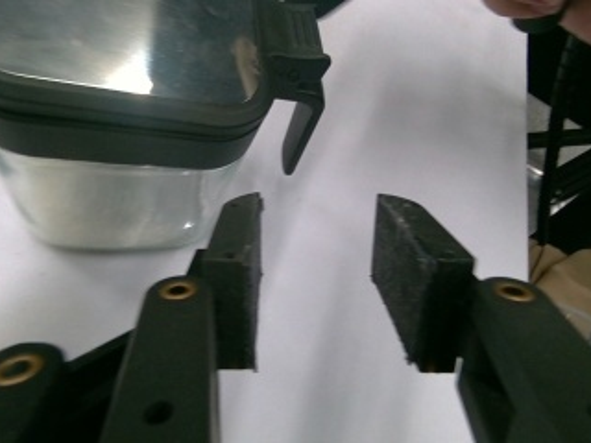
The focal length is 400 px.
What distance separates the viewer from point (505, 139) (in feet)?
0.887

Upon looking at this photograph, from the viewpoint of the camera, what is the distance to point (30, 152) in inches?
3.44

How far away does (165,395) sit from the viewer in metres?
0.051

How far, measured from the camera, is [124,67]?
9.1 centimetres

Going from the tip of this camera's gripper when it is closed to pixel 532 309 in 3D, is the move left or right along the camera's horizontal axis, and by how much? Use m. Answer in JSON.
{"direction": "right", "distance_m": 0.035}

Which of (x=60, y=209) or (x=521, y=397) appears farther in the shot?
(x=60, y=209)

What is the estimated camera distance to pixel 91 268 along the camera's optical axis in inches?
5.83

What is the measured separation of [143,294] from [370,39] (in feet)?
0.699

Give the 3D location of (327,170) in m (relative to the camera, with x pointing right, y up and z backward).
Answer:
(0.016, 0.026, -0.208)

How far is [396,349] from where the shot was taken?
0.180m

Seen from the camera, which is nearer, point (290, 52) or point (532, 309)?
point (532, 309)

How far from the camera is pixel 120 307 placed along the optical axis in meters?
0.147

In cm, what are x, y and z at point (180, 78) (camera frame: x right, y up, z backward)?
(-2.8, 3.5, -9.6)

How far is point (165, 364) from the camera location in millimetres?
56

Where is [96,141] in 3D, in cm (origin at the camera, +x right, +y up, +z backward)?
(-4.5, 1.8, -8.7)

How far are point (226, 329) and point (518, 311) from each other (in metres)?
0.052

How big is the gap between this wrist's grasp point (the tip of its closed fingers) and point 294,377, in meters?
0.073

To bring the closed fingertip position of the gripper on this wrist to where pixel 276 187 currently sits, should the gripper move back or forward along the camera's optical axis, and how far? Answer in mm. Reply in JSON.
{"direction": "forward", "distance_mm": 80}

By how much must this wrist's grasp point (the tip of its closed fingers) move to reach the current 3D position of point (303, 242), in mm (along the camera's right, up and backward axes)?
(-2, -3, -73)

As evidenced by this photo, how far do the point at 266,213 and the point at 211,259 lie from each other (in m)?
0.111

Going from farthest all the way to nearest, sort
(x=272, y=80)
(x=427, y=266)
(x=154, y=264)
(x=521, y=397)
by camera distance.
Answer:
1. (x=154, y=264)
2. (x=272, y=80)
3. (x=427, y=266)
4. (x=521, y=397)

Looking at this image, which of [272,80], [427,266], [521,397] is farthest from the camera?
[272,80]

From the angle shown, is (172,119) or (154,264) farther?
(154,264)

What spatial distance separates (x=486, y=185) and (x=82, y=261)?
0.223m

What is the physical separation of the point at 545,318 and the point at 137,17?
0.364 ft

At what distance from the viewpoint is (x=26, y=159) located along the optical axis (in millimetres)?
92

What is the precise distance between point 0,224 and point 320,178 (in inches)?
5.46
